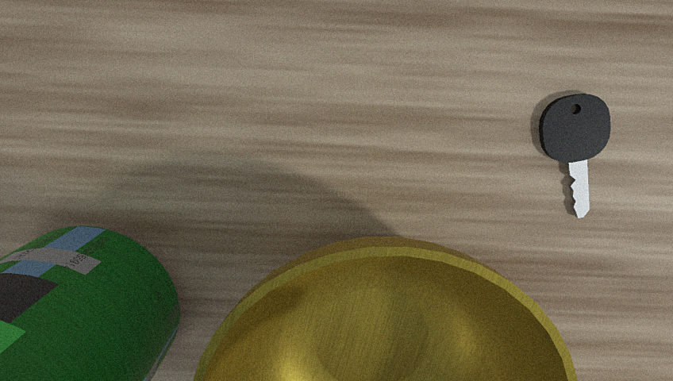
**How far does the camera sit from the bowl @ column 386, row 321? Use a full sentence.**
The distance between the lens and the bowl @ column 386, row 321 is 20.1cm.

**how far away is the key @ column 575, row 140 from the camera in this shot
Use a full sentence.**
The estimated depth of the key @ column 575, row 140 from the camera is 18.1cm.

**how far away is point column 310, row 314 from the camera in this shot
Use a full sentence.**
The camera's distance to point column 310, row 314 comes out to 19.8cm.

